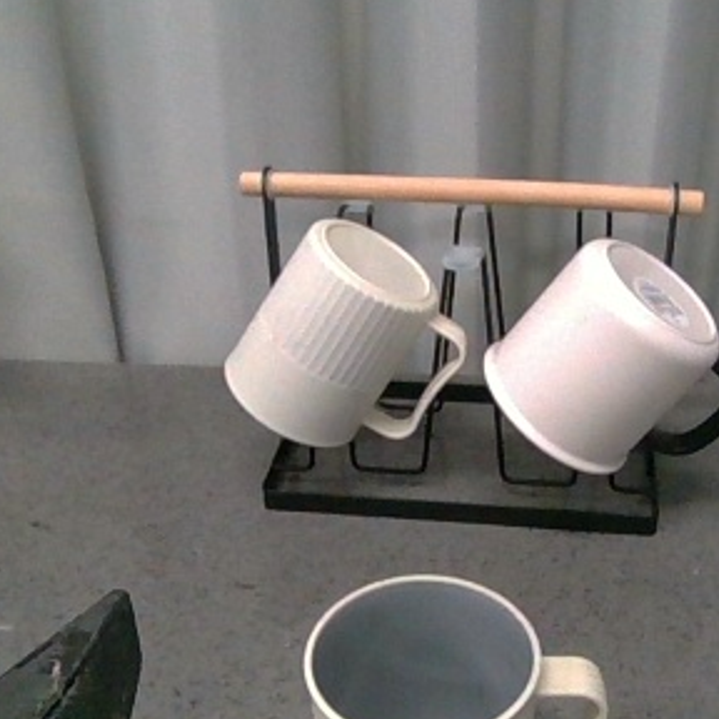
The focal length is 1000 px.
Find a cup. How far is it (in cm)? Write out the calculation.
Pixel: (353, 300)
Opposite edges: (290, 439), (411, 258)
Span in the image = sqrt((411 - 290)^2 + (439 - 258)^2) = 218 px
Actual span: about 11.5 cm
Distance from the camera = focal length * actual span / span in the image = 1000 * 11.5 / 218 = 52.8 cm
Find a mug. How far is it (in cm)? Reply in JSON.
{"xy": [430, 670], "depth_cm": 40.7}
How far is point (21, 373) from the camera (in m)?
0.710
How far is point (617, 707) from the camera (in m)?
0.448
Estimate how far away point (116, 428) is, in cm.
64.8
